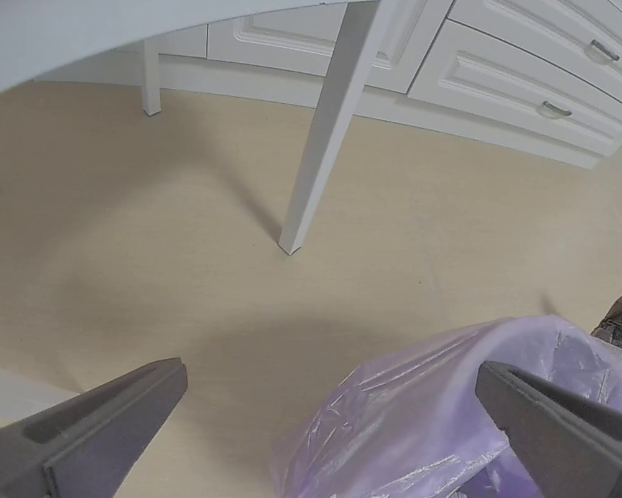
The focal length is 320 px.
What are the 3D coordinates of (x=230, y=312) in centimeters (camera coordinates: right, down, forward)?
(-10.1, 8.1, 40.3)

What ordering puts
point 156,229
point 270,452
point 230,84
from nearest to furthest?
point 270,452 → point 156,229 → point 230,84

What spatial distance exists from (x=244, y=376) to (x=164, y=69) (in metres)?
0.55

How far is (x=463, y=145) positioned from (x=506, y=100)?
148 mm

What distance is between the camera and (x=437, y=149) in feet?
2.19

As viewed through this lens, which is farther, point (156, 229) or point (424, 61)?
point (424, 61)

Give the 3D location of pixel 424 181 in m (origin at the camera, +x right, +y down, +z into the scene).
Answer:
(0.223, -0.130, 0.603)

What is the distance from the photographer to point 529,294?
522 mm

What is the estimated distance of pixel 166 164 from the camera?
0.49m

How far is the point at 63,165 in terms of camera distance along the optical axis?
1.445ft

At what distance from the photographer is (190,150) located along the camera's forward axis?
1.679 ft

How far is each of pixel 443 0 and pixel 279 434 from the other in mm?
677

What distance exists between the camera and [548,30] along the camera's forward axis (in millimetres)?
433

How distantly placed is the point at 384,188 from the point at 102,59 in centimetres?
60.0

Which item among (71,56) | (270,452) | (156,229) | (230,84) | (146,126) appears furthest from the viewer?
(230,84)

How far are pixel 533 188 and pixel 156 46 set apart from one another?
2.862 ft

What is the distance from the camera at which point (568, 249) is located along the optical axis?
2.010 ft

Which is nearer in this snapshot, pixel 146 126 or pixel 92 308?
pixel 92 308

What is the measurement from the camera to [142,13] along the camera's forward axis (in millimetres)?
80

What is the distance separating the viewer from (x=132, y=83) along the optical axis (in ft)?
1.80

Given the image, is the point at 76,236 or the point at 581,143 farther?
the point at 581,143

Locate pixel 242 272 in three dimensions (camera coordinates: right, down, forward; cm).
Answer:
(-9.2, 3.1, 43.2)

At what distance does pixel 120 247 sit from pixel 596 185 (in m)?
1.27
